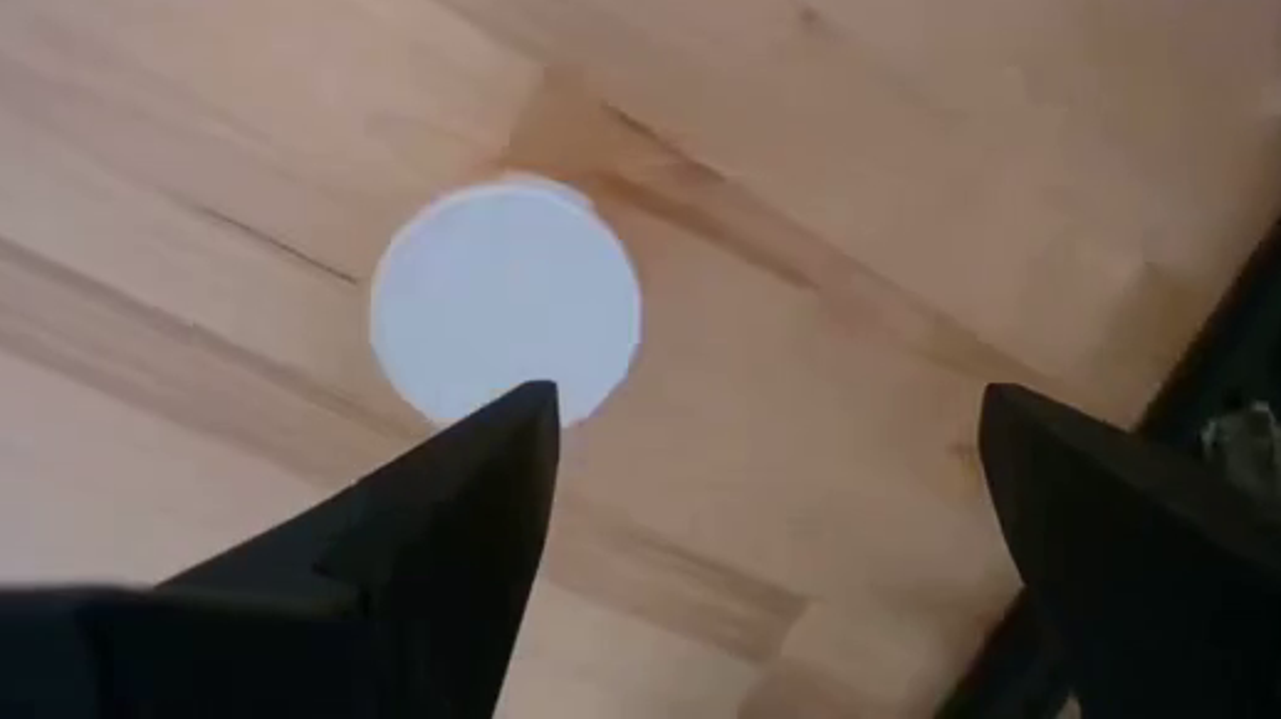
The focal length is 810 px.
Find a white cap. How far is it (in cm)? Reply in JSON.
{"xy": [505, 295], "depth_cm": 13.4}
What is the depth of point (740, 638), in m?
0.24
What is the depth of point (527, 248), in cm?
13.4
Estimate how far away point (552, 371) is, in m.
0.14
